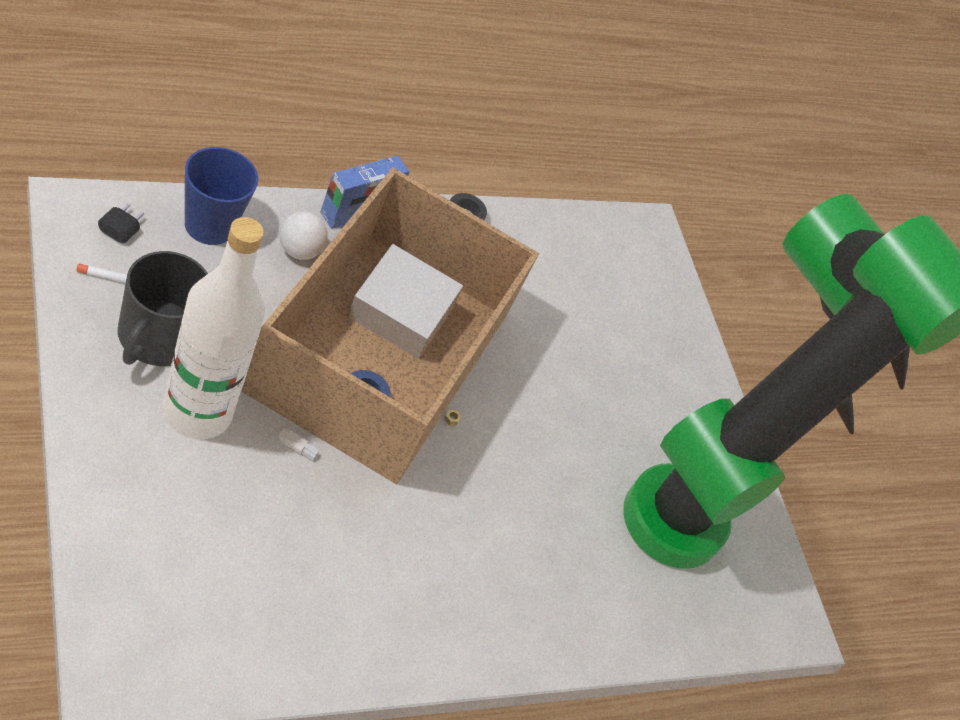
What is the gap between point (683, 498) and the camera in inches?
61.04

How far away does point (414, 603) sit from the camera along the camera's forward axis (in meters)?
1.474

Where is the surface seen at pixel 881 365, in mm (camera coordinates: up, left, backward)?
(-5, -400, -1414)

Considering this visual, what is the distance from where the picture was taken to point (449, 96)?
336.8 centimetres

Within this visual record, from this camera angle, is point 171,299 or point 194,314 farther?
point 171,299

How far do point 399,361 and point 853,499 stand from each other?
1655 millimetres

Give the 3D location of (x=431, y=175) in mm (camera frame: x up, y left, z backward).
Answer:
(415, 109, -3195)

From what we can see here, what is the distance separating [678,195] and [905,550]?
997 millimetres

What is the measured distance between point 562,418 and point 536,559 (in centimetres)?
19.9

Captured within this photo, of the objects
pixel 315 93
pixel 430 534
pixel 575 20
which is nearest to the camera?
pixel 430 534

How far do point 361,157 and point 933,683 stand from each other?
1.630 m

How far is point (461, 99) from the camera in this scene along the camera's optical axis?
11.074 ft

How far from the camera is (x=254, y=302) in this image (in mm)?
1368

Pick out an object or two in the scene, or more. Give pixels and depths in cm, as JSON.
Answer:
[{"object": "bottle", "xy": [216, 340], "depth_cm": 137.2}, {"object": "box", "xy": [405, 301], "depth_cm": 163.8}]

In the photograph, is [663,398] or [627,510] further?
[663,398]

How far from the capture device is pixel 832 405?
4.740ft

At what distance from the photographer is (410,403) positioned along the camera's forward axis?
5.311 feet

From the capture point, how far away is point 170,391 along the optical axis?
147.4 centimetres
